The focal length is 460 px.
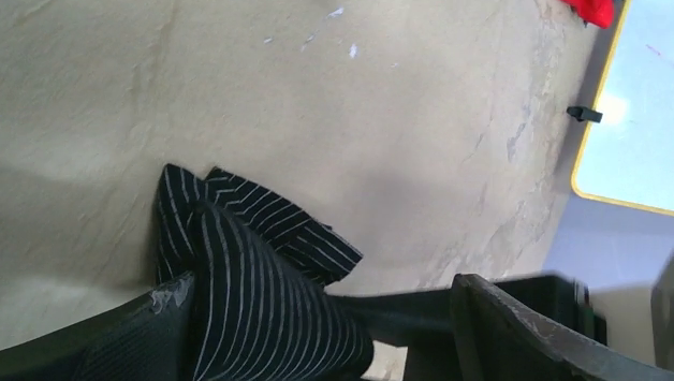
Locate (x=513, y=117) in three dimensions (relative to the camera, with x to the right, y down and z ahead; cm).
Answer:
(16.2, -6.7, 41.7)

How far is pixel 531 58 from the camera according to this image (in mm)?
406

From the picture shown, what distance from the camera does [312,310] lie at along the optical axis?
0.567 ft

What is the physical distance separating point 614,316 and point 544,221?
51.5 centimetres

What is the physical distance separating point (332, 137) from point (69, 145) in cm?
11.9

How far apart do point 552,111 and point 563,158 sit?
0.441 ft

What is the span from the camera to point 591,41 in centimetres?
54.3

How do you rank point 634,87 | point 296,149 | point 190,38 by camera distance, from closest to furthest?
point 190,38, point 296,149, point 634,87

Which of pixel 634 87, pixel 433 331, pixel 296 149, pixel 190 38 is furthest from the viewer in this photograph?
pixel 634 87

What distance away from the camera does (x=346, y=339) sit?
0.183m

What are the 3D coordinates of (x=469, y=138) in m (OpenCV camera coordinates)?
(0.103, -0.040, 0.356)

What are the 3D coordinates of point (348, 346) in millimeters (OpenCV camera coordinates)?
(5, 62, 183)

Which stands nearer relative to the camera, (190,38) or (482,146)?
(190,38)

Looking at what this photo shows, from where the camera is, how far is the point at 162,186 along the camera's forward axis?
165mm

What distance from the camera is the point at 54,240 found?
14.4 cm

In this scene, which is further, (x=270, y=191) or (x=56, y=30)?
(x=270, y=191)

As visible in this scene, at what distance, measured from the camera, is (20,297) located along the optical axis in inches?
5.56

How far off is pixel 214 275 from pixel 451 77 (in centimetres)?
21.9

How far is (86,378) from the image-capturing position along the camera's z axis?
0.278 feet

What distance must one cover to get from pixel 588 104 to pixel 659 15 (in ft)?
0.401

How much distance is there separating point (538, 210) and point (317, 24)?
495 millimetres

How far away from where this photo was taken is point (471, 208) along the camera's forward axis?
1.329 feet
